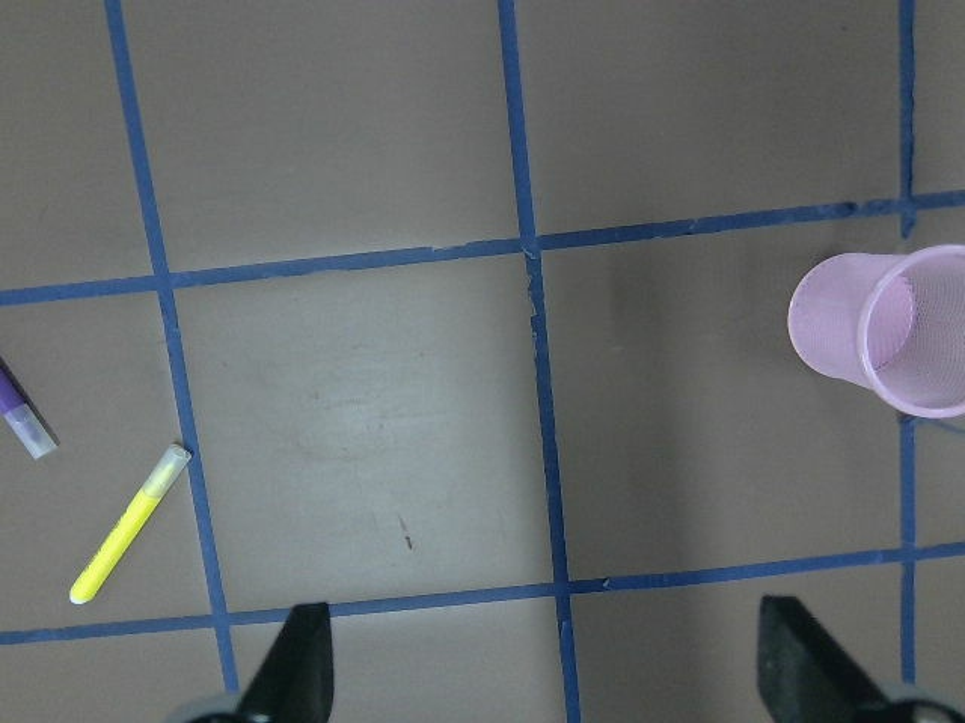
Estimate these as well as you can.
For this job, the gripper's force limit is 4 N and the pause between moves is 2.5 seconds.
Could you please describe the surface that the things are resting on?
They are resting on a flat, greyish surface marked with a grid of blue lines.
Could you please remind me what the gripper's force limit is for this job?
The gripper's force limit is 4 N.
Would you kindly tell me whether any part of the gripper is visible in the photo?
Yes, at the bottom edge.
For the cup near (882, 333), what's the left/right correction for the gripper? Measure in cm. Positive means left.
-24.3
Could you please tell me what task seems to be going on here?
The robot seems to be tidying up the loose pen-like items, perhaps by placing them in the holder.
